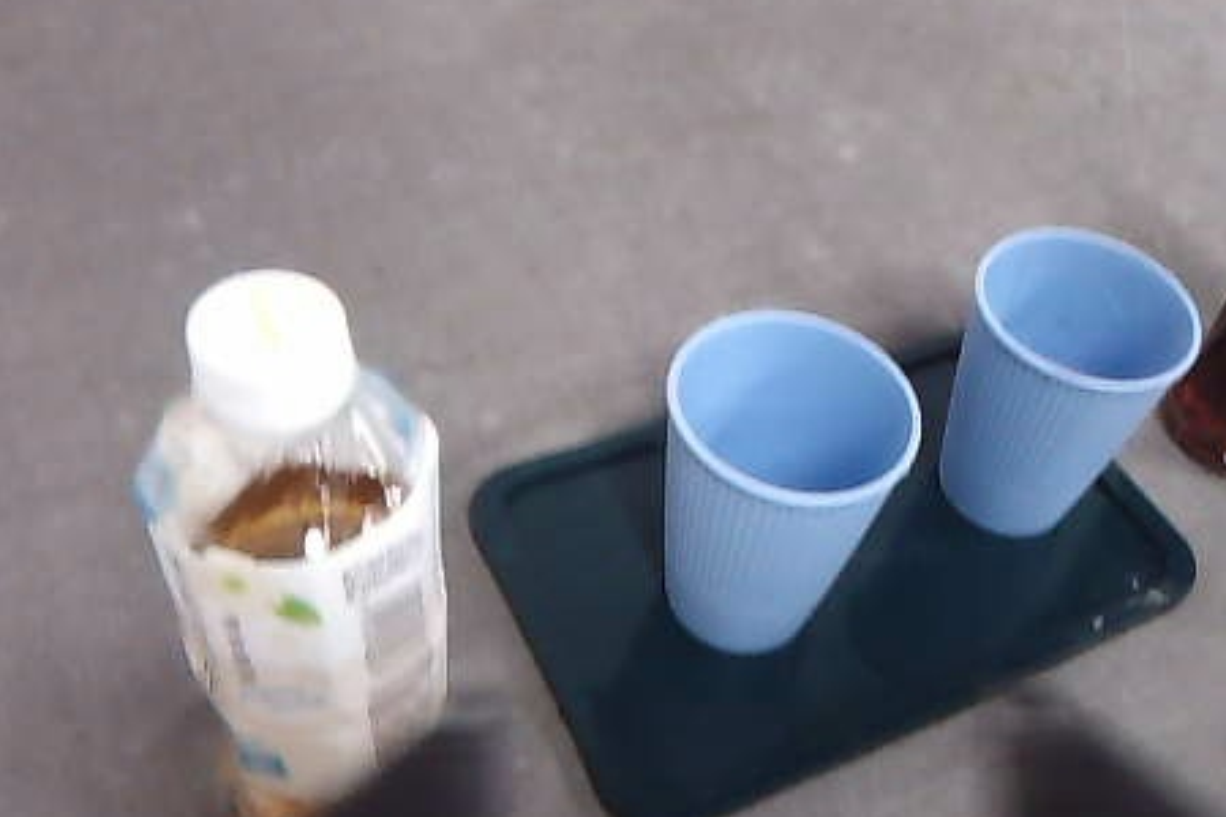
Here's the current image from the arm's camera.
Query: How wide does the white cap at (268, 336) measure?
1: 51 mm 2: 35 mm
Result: 2
